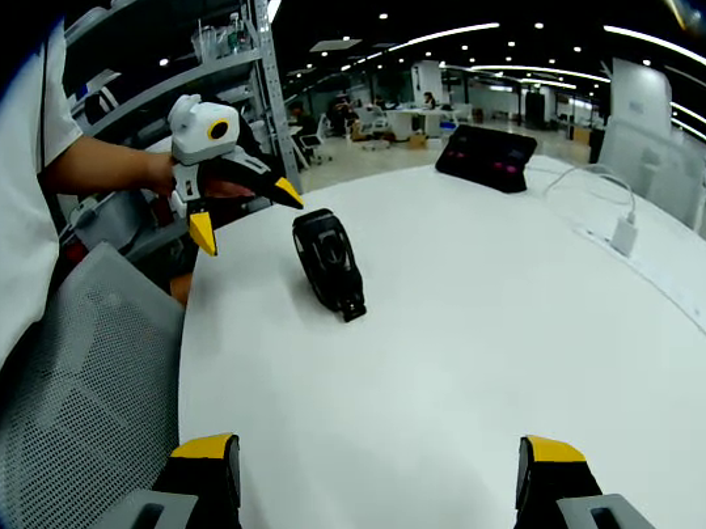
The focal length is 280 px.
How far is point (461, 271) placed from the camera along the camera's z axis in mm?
292

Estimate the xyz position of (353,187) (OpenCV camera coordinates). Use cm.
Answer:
(-0.2, -17.3, 61.1)

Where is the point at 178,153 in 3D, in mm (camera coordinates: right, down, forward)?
(-207, -137, 264)

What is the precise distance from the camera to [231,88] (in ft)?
4.495

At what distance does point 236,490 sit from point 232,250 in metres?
0.441

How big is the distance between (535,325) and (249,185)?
34.2 cm

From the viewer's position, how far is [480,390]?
0.546 ft

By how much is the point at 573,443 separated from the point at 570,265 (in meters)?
0.222

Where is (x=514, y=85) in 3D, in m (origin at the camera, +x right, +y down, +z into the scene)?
(3.021, -3.739, 4.008)

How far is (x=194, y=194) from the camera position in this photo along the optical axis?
27.2 cm

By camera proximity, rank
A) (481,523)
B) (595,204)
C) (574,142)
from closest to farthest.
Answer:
1. (481,523)
2. (595,204)
3. (574,142)

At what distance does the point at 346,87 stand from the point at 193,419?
20.104 feet

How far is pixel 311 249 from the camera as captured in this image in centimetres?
26.5

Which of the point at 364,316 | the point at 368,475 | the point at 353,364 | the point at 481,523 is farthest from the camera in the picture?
the point at 364,316

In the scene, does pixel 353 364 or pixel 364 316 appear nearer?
pixel 353 364

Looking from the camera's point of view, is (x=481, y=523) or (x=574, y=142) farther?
(x=574, y=142)

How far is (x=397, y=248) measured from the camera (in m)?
0.359

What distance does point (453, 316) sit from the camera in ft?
0.772

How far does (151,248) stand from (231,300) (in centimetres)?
102.6

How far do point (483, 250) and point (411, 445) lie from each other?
0.829 feet

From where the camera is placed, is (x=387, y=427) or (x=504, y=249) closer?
(x=387, y=427)

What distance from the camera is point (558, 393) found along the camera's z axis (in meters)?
0.145

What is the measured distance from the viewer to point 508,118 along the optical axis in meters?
4.372
